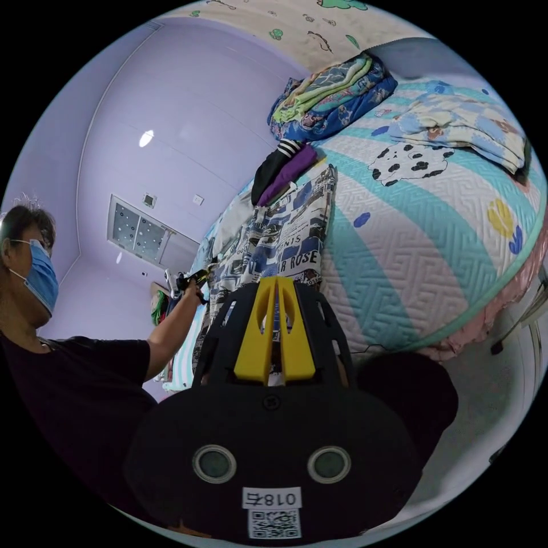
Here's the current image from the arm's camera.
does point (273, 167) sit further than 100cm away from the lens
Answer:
No.
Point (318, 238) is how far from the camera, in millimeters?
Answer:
That's 247mm.
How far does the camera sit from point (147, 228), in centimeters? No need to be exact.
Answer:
Around 155cm.
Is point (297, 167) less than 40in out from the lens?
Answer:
Yes.
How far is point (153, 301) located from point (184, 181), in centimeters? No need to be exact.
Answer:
Roughly 195cm in a straight line.
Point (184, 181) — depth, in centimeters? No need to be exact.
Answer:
Roughly 123cm from the viewpoint.
